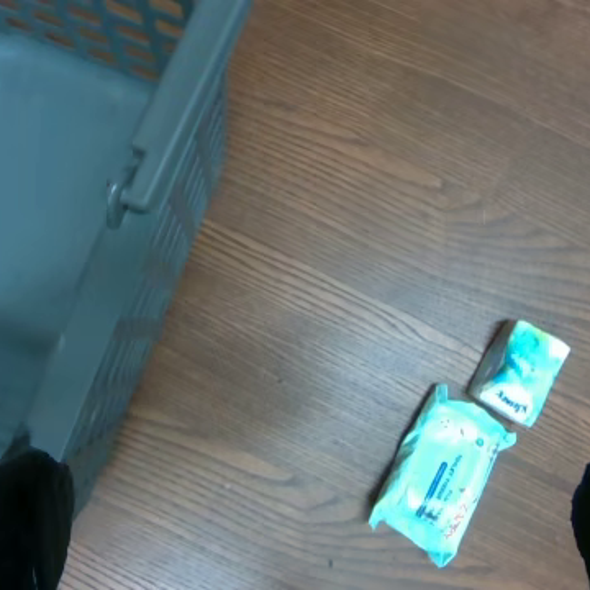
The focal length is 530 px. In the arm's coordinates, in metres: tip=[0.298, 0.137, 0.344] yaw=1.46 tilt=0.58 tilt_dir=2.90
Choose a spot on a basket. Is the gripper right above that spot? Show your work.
Basket: pixel (9, 122)
Where the gripper would land: (279, 387)
Gap right in the picture ≈ -0.222 m
Gap up in the picture ≈ 0.209 m
Picture right, in the arm's axes = (cos(yaw), sin(yaw)) = (cos(1.46), sin(1.46)) = (0.111, 0.994)
Picture up, in the arm's axes = (-sin(yaw), cos(yaw)) = (-0.994, 0.111)
Move = gap right × picture right + gap up × picture up = -0.222 × (0.111, 0.994) + 0.209 × (-0.994, 0.111) = (-0.232, -0.197) m
Target = tip + move = (0.298, 0.137) + (-0.232, -0.197) = (0.066, -0.060) m
Length of the move = √((-0.232)² + (-0.197)²) = 0.304 m
Lined up (within 0.02 m)? 0.304 ≥ 0.02, so no
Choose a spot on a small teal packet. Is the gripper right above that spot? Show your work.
Small teal packet: pixel (456, 440)
Where the gripper would land: (279, 387)
Gap right in the picture ≈ 0.141 m
Gap up in the picture ≈ -0.041 m
Picture right, in the arm's axes = (cos(yaw), sin(yaw)) = (cos(1.46), sin(1.46)) = (0.111, 0.994)
Picture up, in the arm's axes = (-sin(yaw), cos(yaw)) = (-0.994, 0.111)
Move = gap right × picture right + gap up × picture up = 0.141 × (0.111, 0.994) + (-0.041) × (-0.994, 0.111) = (0.056, 0.136) m
Target = tip + move = (0.298, 0.137) + (0.056, 0.136) = (0.354, 0.273) m
Length of the move = √(0.056² + 0.136²) = 0.147 m
Lined up (within 0.02 m)? 0.147 ≥ 0.02, so no
